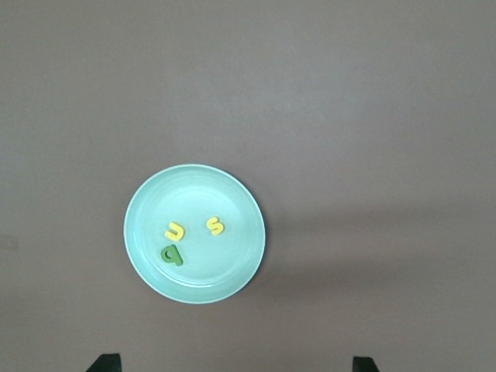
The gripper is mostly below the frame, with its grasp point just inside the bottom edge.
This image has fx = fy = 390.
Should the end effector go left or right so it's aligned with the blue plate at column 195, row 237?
Left for the blue plate at column 195, row 237.
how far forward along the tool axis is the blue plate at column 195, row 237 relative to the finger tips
Roughly 40.5 centimeters.
